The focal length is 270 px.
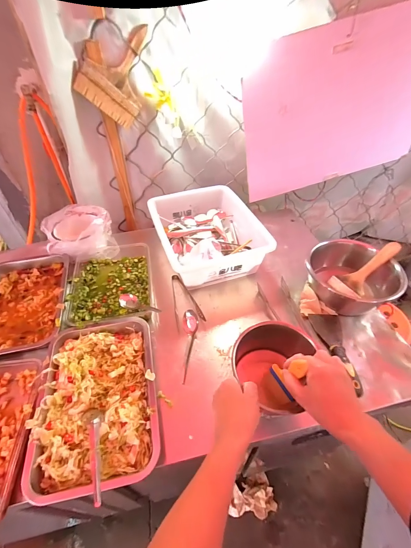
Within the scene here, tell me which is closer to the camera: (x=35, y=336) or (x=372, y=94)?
(x=35, y=336)

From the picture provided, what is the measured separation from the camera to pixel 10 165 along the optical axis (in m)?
1.447

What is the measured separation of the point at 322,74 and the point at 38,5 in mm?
719

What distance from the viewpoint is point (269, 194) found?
3.200ft

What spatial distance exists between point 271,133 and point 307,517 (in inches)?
54.42

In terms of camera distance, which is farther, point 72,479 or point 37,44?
point 37,44

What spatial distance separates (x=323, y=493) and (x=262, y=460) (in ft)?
0.819

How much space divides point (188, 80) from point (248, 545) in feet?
5.046

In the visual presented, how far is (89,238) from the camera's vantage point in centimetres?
74.8

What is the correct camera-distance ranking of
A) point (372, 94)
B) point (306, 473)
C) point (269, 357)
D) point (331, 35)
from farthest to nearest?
point (306, 473) > point (372, 94) > point (331, 35) > point (269, 357)

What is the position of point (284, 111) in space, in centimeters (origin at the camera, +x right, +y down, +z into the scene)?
(23.4, -48.3, 82.7)

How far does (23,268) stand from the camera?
0.770 metres

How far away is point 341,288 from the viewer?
0.683m

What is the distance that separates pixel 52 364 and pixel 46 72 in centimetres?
67.4

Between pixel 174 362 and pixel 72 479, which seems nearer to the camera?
pixel 72 479

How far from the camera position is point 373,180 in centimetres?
111.6

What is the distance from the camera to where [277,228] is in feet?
3.213

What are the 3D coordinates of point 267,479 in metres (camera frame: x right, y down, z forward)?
(0.249, 0.841, 1.076)

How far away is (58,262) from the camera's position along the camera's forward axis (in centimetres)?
76.8

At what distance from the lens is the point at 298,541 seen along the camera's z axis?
3.084ft

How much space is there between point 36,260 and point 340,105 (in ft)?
3.385

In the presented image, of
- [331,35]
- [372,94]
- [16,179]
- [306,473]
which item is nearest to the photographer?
[331,35]

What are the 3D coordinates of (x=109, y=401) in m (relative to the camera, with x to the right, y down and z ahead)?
(-0.185, 0.246, 0.504)
